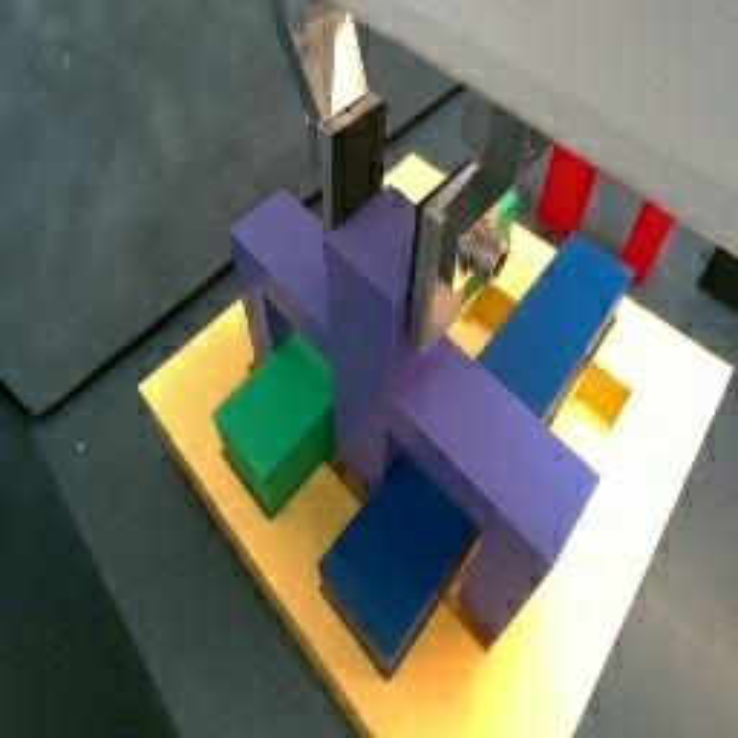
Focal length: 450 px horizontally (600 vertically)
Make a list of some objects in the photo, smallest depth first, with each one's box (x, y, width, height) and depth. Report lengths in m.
blue block: [320, 455, 159, 222], 0.171 m
green block: [213, 334, 121, 182], 0.196 m
blue block: [479, 234, 152, 187], 0.220 m
yellow board: [141, 228, 591, 510], 0.230 m
green block: [496, 190, 23, 49], 0.265 m
red block: [620, 202, 55, 81], 0.320 m
red block: [536, 144, 61, 92], 0.353 m

